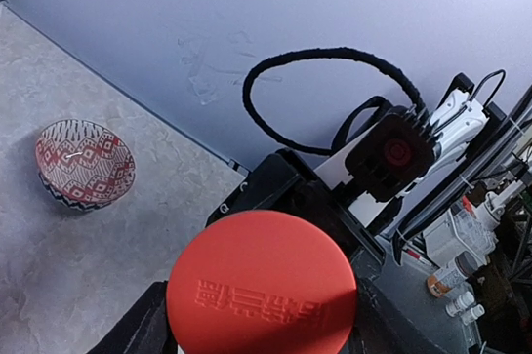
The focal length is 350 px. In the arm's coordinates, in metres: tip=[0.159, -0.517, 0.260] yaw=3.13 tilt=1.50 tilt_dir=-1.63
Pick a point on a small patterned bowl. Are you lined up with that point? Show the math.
Small patterned bowl: pixel (85, 162)
Going straight down, the gripper lands at: (261, 296)
Error right in the picture ≈ -0.103 m
Error up in the picture ≈ 0.254 m
Picture right, in the arm's axes = (cos(yaw), sin(yaw)) = (cos(3.13), sin(3.13)) = (-1.000, 0.012)
Picture up, in the arm's axes = (-sin(yaw), cos(yaw)) = (-0.012, -1.000)
Move = error right × picture right + error up × picture up = -0.103 × (-1.000, 0.012) + 0.254 × (-0.012, -1.000) = (0.100, -0.255) m
Target = tip + move = (0.159, -0.517) + (0.100, -0.255) = (0.259, -0.772) m
Distance to move = √(0.100² + (-0.255)²) = 0.274 m
Lined up (within 0.02 m)? 0.274 ≥ 0.02, so no
